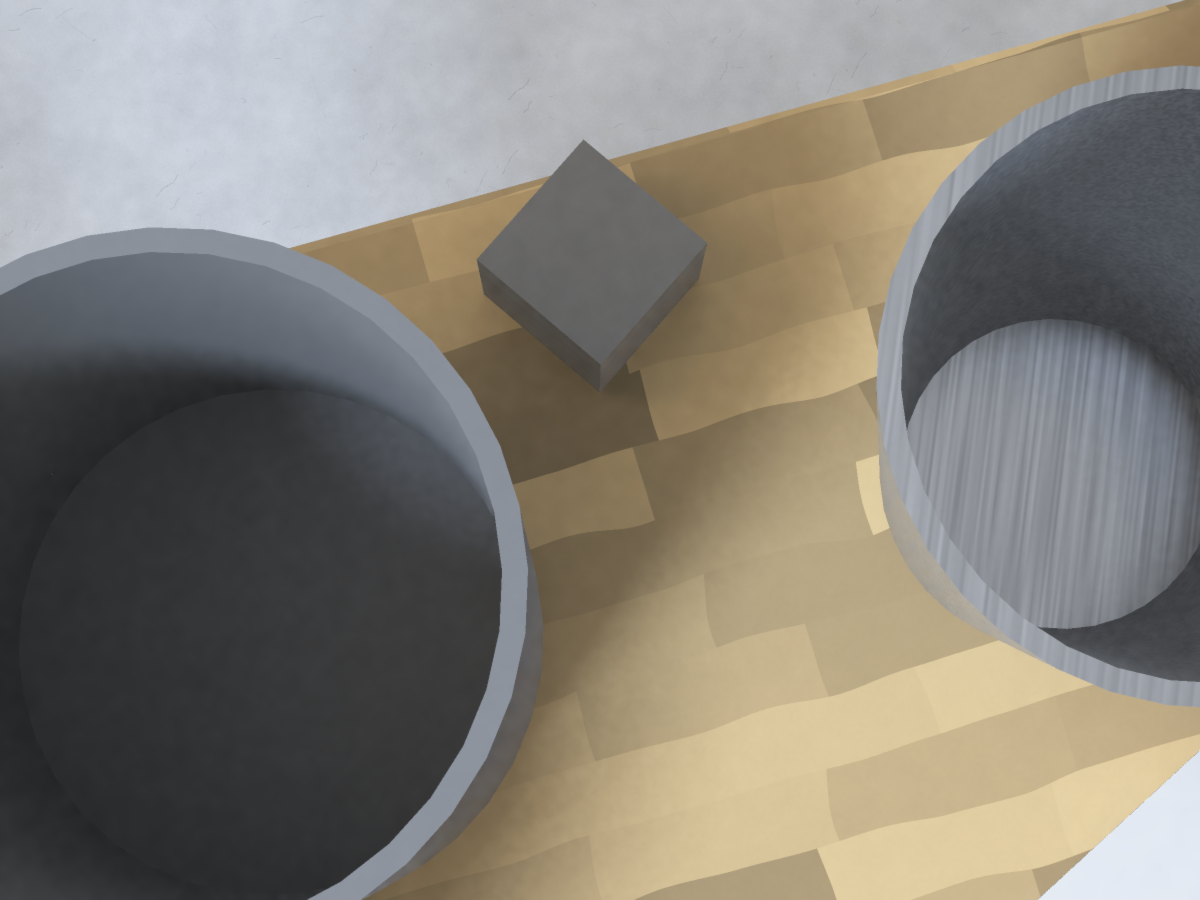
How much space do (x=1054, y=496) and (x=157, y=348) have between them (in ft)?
0.468

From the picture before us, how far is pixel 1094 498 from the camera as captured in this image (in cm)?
35.3

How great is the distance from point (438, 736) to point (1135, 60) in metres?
0.160

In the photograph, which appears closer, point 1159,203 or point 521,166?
point 1159,203

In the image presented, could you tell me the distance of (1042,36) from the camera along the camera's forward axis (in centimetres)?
109.0

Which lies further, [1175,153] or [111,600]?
[111,600]

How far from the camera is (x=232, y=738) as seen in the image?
346mm

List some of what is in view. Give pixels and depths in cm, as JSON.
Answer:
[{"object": "cube", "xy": [591, 265], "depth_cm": 33.6}]

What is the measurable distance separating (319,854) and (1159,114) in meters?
0.168

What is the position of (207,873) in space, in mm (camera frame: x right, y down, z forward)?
(-61, 66, 343)

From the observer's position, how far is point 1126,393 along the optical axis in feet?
1.166

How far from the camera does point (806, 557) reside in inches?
13.99

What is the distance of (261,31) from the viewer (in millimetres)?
1088

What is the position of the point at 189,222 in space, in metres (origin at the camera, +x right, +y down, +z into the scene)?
(-0.199, -0.110, 1.074)

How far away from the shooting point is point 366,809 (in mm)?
345

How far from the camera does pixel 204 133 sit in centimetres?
108.0

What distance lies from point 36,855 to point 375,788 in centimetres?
6.5

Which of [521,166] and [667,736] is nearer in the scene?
[667,736]
